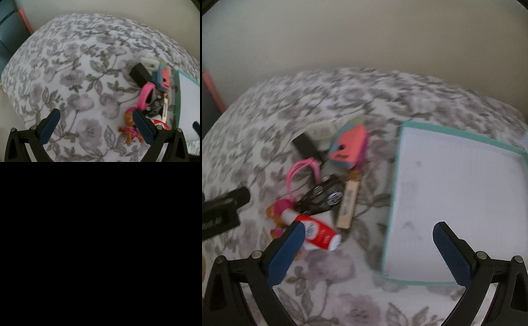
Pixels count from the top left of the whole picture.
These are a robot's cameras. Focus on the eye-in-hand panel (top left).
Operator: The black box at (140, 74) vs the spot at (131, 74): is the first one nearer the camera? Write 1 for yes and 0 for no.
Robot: 1
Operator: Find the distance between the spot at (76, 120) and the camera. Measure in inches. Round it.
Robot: 7 in from the camera.
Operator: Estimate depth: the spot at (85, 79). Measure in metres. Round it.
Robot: Looks like 0.22 m.
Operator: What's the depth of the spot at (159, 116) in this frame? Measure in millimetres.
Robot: Around 145 mm.
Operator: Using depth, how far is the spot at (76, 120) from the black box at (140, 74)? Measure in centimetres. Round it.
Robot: My estimate is 18 cm.
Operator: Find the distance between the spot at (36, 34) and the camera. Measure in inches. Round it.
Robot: That's 16 in.
